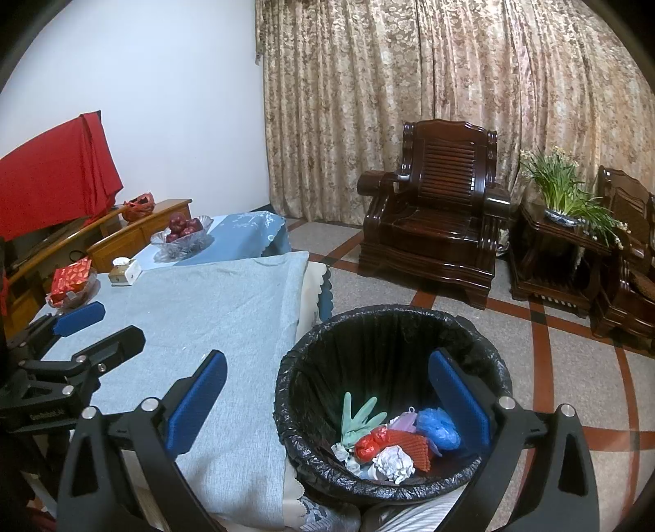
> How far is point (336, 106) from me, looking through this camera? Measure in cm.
It's 189.4 cm away.
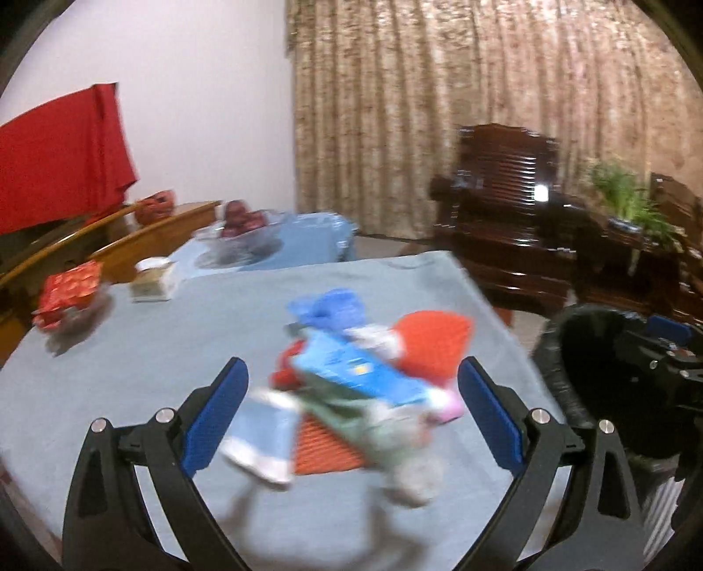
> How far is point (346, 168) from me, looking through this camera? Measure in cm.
It's 222.9 cm away.
